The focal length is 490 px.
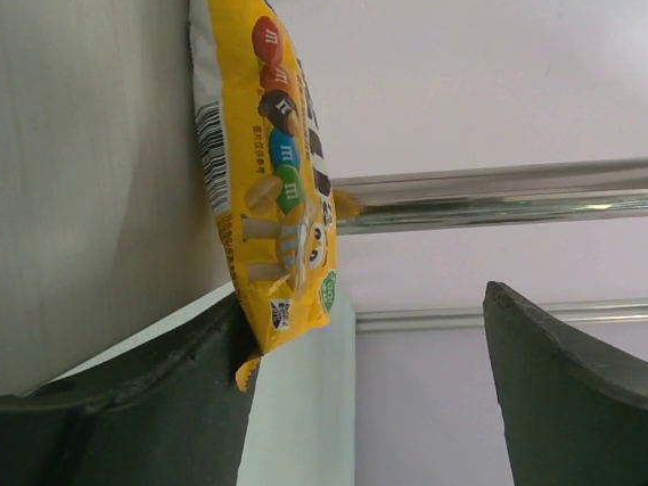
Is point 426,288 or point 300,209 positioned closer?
point 300,209

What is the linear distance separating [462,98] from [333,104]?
0.099 metres

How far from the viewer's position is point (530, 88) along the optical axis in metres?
0.347

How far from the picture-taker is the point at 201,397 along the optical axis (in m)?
0.099

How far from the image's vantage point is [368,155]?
432 mm

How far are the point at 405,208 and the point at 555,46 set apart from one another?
203 millimetres

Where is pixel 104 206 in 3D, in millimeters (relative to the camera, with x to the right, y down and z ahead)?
(-43, -7, 102)

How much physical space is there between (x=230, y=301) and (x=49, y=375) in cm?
4.8

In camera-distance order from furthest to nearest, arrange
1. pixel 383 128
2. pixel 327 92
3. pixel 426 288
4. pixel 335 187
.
1. pixel 426 288
2. pixel 383 128
3. pixel 327 92
4. pixel 335 187

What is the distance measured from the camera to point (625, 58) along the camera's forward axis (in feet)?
1.033

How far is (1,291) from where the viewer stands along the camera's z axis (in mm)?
79

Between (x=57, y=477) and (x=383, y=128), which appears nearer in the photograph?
(x=57, y=477)

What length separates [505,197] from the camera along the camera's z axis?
190 millimetres

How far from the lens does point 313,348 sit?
0.522m

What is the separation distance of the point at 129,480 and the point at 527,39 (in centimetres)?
33.2

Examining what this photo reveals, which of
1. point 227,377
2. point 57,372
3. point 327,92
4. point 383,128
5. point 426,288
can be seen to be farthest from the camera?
point 426,288

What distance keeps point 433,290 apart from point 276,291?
0.642 meters

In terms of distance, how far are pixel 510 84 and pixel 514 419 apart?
0.974 ft

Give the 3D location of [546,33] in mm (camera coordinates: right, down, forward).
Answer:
(145, -137, 303)

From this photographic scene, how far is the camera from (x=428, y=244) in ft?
1.932

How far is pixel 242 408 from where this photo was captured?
0.125 meters

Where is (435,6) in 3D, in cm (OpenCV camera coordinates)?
(6.9, -14.6, 29.2)

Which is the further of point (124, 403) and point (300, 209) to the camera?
point (300, 209)
